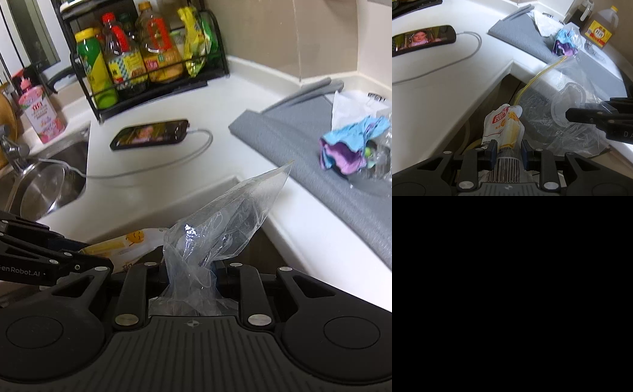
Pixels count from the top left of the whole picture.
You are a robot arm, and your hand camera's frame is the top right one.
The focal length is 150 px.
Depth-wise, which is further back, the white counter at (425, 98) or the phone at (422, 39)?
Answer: the phone
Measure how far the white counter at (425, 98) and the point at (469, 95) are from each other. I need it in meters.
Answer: 0.074 meters
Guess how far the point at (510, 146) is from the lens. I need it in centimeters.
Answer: 13.1 centimeters
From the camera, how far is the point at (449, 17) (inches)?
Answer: 14.0 inches
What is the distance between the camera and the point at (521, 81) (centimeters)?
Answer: 36.8 centimeters
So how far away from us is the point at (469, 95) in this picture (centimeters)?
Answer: 23.3 centimeters
